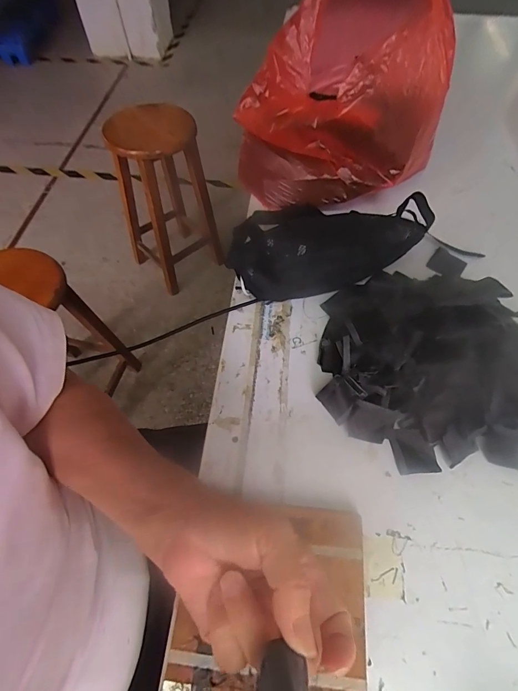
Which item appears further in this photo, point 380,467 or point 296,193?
point 296,193

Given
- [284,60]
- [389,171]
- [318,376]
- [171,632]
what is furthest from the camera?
[284,60]

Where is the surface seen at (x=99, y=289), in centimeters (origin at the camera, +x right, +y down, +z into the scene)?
(-69.8, -24.6, 158.9)

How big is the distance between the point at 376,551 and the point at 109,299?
1490 mm

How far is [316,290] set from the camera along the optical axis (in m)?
0.55

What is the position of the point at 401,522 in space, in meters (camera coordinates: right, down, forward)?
(0.156, 0.194, 0.399)

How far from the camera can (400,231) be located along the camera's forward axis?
0.56m

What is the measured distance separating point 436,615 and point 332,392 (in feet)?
0.80

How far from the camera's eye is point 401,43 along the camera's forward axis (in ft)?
1.48

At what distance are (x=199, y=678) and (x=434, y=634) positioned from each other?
0.22m

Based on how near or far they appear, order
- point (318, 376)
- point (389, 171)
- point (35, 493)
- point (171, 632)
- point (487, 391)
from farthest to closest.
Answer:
1. point (389, 171)
2. point (318, 376)
3. point (487, 391)
4. point (171, 632)
5. point (35, 493)

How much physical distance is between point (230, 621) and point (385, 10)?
1.06 m

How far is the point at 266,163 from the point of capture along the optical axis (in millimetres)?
728

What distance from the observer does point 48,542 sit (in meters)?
0.27

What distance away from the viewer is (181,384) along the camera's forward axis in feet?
4.47

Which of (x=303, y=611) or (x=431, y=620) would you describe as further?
(x=431, y=620)

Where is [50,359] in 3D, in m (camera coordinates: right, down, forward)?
(-0.171, 0.012, 0.298)

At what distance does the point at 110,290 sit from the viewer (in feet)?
5.19

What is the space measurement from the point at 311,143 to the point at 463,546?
0.57 metres

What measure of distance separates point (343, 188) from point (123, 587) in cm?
63.4

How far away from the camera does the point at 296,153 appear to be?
0.60 meters

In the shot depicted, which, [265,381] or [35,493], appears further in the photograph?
[265,381]

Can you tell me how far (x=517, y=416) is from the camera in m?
0.43
